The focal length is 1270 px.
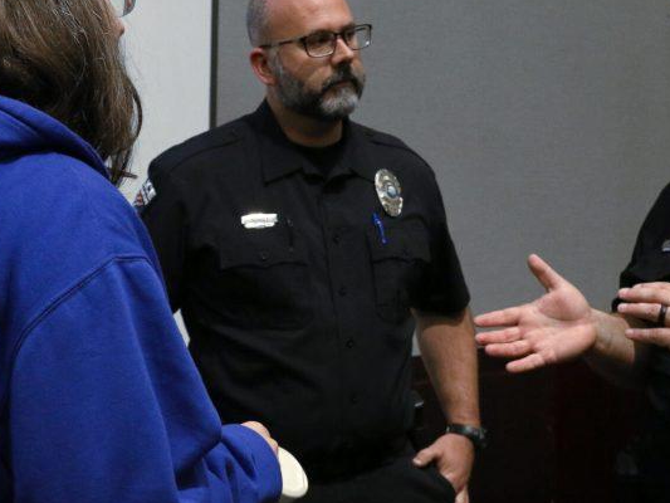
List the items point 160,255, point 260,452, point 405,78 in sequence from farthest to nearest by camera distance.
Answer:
point 405,78 > point 160,255 > point 260,452

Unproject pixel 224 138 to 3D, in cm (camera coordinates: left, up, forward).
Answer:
(21, 21, 244)

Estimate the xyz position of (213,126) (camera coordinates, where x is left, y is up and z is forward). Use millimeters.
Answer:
(278, 287, 2944)

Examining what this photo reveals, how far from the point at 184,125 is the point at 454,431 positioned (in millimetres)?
943

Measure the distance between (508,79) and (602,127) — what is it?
35 cm

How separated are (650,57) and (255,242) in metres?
1.78

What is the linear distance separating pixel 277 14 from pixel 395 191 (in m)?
0.41

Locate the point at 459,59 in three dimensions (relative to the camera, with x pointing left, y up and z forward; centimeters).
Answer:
(-33, 50, 330)

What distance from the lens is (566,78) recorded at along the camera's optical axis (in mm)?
3484

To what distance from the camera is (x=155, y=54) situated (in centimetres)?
283

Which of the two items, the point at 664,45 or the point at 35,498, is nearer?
the point at 35,498

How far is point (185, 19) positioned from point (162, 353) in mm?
1970

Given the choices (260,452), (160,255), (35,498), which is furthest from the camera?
(160,255)

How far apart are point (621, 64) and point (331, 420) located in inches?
70.4

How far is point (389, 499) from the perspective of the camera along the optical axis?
228 centimetres

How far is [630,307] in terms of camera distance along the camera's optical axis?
1.76m

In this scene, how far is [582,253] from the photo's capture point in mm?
3492

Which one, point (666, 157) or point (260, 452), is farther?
point (666, 157)

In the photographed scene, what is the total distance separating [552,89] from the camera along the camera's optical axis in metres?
3.46

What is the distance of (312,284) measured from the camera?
7.56 feet

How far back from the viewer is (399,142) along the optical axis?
8.63 ft

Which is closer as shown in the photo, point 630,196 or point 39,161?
point 39,161

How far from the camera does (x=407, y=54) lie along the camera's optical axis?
3.22m
